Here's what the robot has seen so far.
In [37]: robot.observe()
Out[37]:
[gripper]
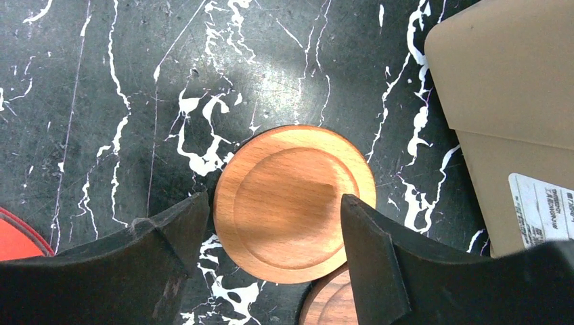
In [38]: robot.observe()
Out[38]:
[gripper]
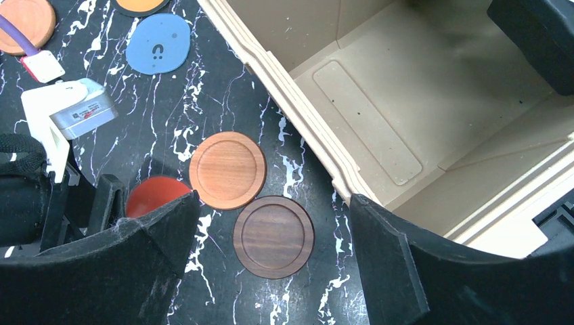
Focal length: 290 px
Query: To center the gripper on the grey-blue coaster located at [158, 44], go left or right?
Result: left
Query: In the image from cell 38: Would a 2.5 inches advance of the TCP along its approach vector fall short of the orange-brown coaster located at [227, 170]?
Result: Yes.
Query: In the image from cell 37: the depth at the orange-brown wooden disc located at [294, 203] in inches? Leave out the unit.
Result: 6.2
